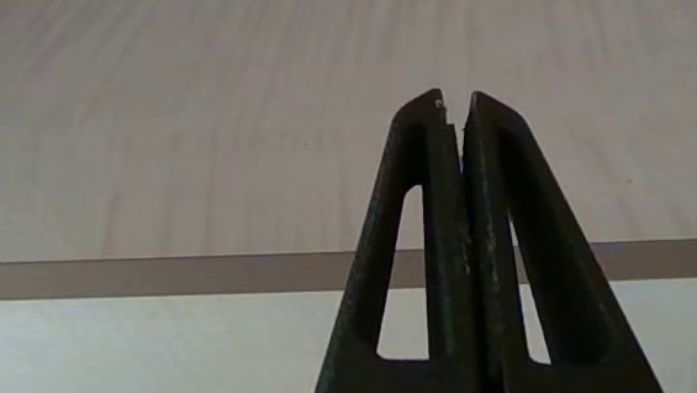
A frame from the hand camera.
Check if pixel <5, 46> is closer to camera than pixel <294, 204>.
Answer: no
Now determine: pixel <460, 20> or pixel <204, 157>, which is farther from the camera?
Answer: pixel <460, 20>
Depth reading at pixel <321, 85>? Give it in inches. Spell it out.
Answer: fourteen inches
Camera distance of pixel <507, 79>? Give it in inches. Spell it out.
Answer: fourteen inches
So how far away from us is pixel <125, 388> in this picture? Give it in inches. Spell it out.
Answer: thirteen inches
